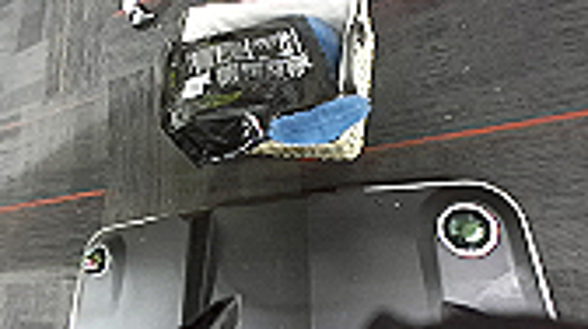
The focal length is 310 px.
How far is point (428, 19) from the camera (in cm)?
63.9
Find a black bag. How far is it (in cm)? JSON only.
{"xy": [246, 75], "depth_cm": 50.2}
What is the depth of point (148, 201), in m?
0.847
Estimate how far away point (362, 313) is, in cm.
33.2
